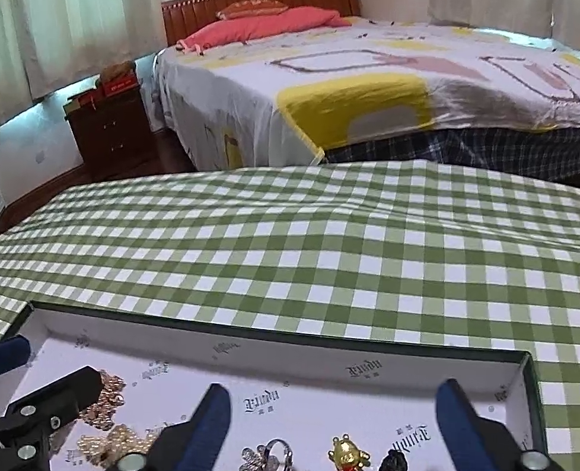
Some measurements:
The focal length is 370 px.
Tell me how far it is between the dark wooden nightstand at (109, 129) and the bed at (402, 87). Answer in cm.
184.4 cm

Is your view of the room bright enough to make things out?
Yes, it's adequately lit

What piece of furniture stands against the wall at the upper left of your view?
A dark wooden nightstand

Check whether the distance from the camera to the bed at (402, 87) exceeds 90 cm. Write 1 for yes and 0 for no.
0

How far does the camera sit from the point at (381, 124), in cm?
45.5 cm

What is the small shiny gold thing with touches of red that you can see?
A small gold figure or charm

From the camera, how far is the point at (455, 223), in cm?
29.0 cm

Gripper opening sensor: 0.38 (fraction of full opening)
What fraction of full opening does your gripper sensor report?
My gripper sensor reports 0.38 of full opening.

